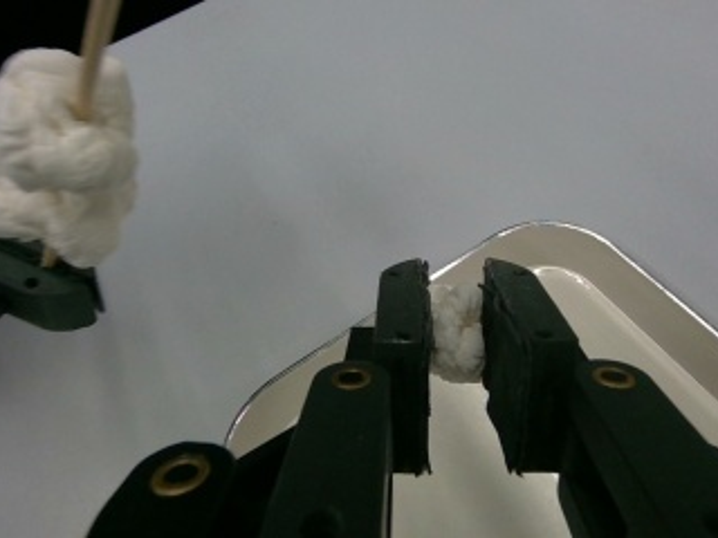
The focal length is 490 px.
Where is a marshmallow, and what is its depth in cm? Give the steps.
Location: (456, 364)
Edges: (455, 285), (458, 381)
Size in pixels = √((458 − 455)² + (381 − 285)²) = 96 px
Real size ≈ 1.9 cm
Distance = focal length × real size ÷ size in pixels = 490 × 1.9 ÷ 96 = 9.7 cm
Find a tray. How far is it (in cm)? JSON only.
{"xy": [638, 328], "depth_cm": 16.2}
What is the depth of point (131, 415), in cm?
18.6
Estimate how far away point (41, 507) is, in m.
0.172
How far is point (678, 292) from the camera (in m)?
0.170
